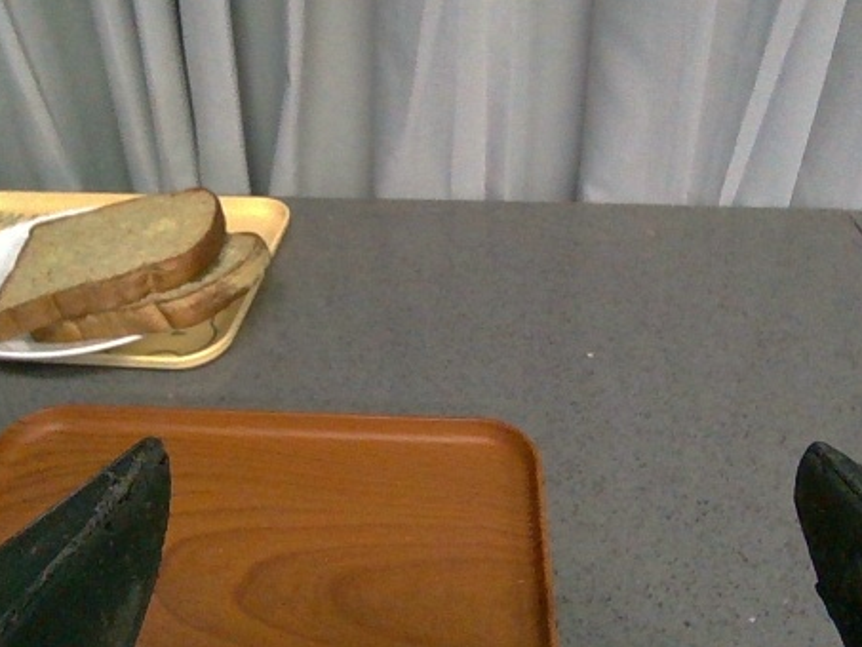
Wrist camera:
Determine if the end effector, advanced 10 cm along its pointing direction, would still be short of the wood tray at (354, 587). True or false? true
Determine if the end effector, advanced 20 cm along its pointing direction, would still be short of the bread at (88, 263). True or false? true
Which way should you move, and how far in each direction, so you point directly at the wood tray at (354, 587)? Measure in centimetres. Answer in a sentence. Getting the TCP in line with the wood tray at (354, 587) takes 4.0 cm left and 22.9 cm down.
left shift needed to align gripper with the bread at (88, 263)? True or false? true
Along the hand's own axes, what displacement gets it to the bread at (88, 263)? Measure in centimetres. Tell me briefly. It's 22.0 cm left, 15.4 cm down and 34.7 cm forward.
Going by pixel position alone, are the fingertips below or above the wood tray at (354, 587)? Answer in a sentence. The fingertips appear above the wood tray at (354, 587) in the picture.
